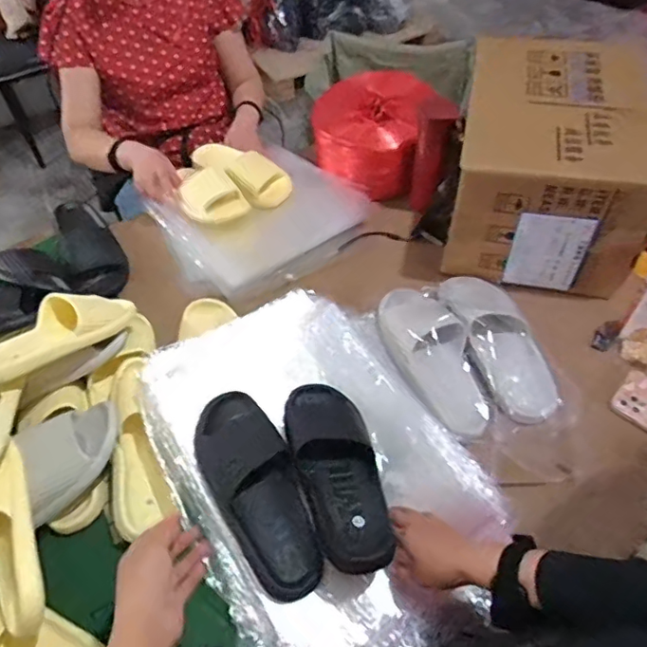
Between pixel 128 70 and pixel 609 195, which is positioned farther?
pixel 128 70

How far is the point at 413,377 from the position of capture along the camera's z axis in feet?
2.608

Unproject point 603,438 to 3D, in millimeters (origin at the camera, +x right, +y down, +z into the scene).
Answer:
(380, 156, 768)

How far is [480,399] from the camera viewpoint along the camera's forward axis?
2.589 feet

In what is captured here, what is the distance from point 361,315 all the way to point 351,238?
183mm

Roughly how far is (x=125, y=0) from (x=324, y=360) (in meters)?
0.851

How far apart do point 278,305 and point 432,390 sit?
0.888 ft

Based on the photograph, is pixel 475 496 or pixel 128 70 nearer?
pixel 475 496

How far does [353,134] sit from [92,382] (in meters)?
0.636

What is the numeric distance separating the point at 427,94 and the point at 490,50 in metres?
0.170

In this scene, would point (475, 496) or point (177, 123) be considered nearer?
point (475, 496)

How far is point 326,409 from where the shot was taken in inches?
28.75

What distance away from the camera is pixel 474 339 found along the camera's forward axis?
0.817m

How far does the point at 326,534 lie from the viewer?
0.638 meters

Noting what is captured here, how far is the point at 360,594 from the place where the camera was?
65.5 centimetres

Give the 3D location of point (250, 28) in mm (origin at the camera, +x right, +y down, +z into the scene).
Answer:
(-285, -1157, 2125)

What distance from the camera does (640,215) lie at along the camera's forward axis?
30.45 inches

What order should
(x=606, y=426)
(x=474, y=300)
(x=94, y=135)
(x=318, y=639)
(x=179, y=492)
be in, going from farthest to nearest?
1. (x=94, y=135)
2. (x=474, y=300)
3. (x=606, y=426)
4. (x=179, y=492)
5. (x=318, y=639)

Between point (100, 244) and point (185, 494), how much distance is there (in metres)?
0.531

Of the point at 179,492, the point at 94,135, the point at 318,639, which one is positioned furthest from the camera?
the point at 94,135

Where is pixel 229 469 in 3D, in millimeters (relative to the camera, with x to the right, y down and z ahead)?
(-117, 180, 694)

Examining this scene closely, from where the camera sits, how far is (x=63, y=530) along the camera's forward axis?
724mm

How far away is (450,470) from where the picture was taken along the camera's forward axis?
2.323 feet
